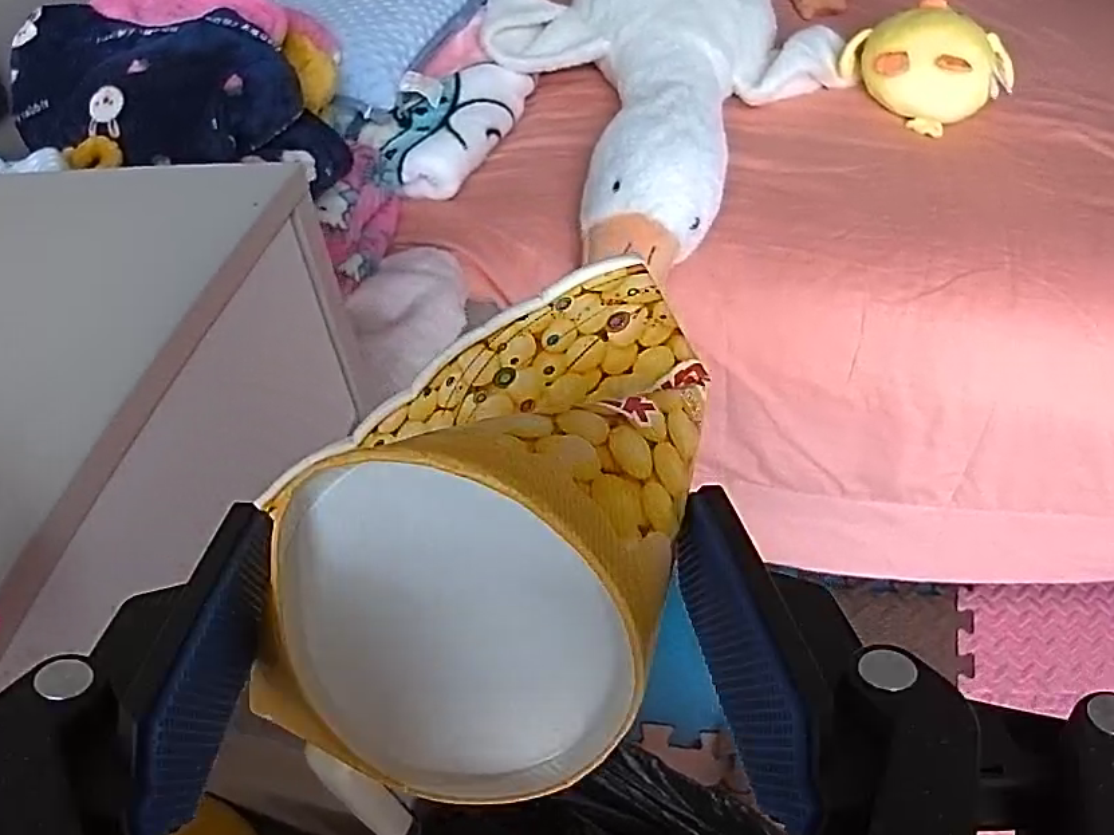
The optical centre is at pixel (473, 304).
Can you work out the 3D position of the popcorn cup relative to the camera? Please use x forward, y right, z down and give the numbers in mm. 97, 0, 31
